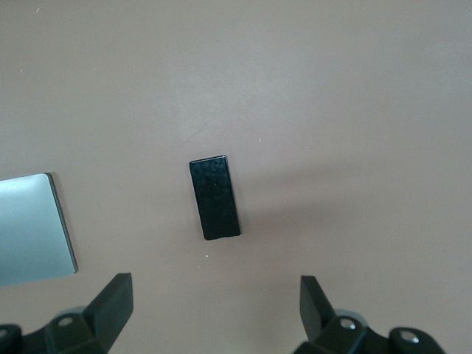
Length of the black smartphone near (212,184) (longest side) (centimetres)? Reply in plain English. close to 15.6cm
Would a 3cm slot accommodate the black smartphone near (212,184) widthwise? nope
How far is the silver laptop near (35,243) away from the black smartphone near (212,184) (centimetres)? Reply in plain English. Estimated: 38.1cm.
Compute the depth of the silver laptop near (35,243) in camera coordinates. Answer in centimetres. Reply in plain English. 57.1cm or so.
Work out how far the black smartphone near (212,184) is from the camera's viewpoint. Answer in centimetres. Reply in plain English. The depth is 54.9cm.
